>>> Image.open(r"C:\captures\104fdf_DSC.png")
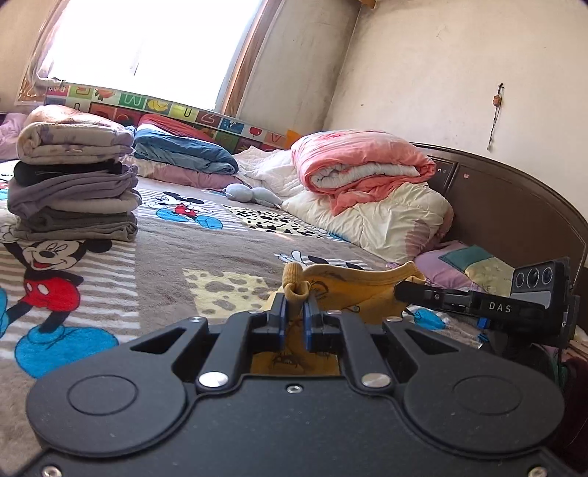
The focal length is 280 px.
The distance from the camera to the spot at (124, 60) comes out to four feet.
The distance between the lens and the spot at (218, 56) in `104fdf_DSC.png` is five feet.
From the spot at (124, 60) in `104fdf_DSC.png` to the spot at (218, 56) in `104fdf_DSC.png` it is two feet.
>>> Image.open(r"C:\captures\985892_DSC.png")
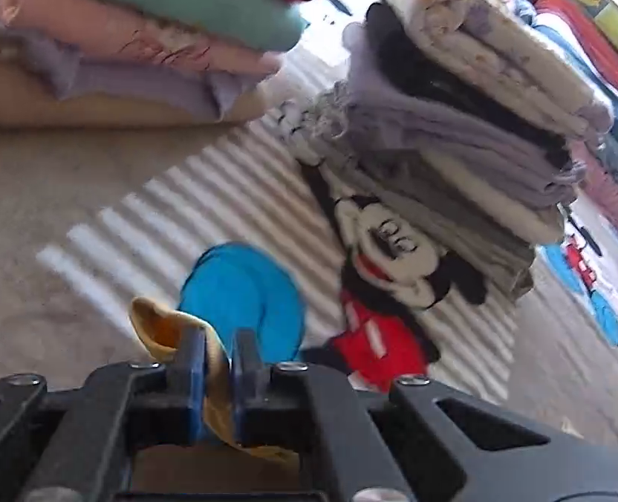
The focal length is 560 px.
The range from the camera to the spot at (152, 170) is one foot.
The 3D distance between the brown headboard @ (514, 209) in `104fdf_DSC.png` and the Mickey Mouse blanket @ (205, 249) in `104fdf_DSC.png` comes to four feet.
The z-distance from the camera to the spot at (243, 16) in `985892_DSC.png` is one foot.
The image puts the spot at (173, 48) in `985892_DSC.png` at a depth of one foot.
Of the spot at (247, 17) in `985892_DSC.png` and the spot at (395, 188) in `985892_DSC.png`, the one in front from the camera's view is the spot at (247, 17) in `985892_DSC.png`.
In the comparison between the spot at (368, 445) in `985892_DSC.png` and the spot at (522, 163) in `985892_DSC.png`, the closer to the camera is the spot at (368, 445) in `985892_DSC.png`.
